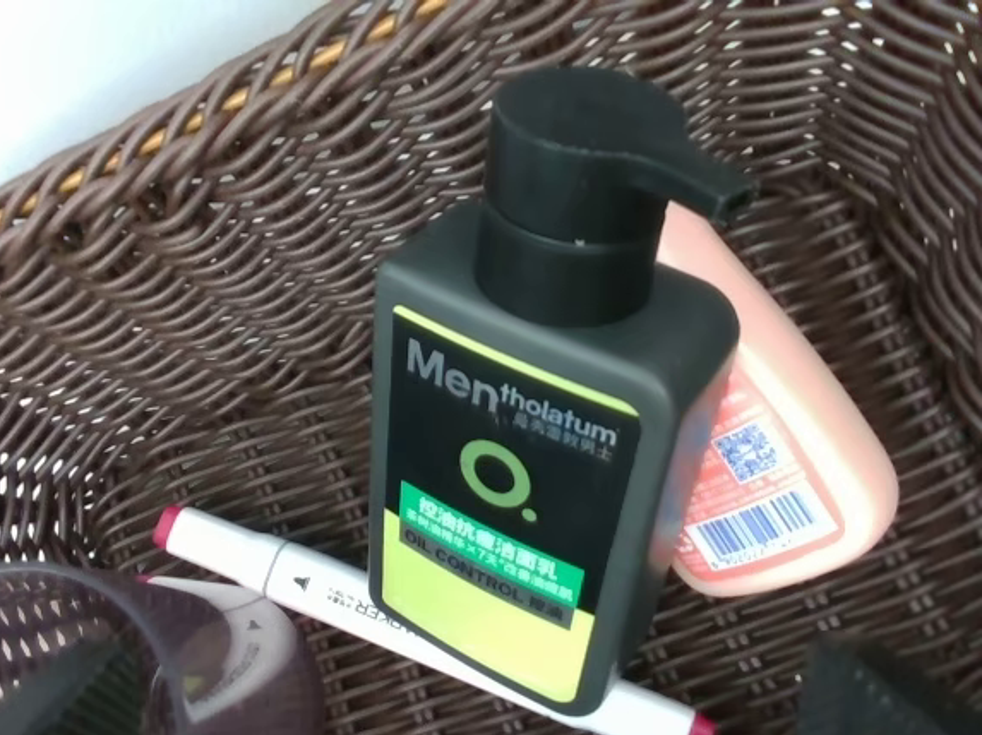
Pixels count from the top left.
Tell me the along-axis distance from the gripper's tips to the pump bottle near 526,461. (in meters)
Counting only the direction the gripper points, the pump bottle near 526,461 is ahead of the jaw tips by 0.078m.

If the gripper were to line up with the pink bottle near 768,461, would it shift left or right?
In this image, the pink bottle near 768,461 sits on the gripper's right.

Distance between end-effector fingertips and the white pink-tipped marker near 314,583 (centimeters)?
Straight-line range from the fingertips to the white pink-tipped marker near 314,583: 15.2cm.

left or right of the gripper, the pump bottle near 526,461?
The side of the gripper that the pump bottle near 526,461 is on is the right.

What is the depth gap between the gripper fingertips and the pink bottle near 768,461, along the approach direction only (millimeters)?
The along-axis distance from the fingertips to the pink bottle near 768,461 works out to 93mm.

